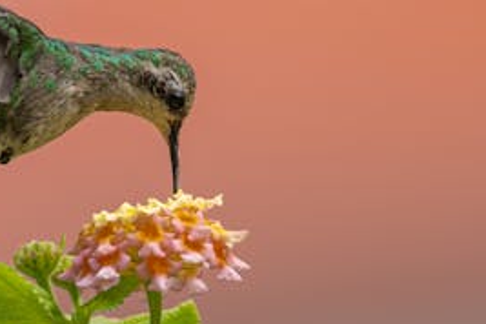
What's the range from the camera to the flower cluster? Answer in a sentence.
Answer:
It's roughly 0.285m from the lens.
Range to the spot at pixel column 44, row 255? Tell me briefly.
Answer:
Roughly 0.303m.
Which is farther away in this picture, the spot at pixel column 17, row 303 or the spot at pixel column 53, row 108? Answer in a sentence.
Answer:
The spot at pixel column 53, row 108 is further.
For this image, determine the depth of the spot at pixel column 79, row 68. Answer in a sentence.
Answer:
The depth is 0.373m.
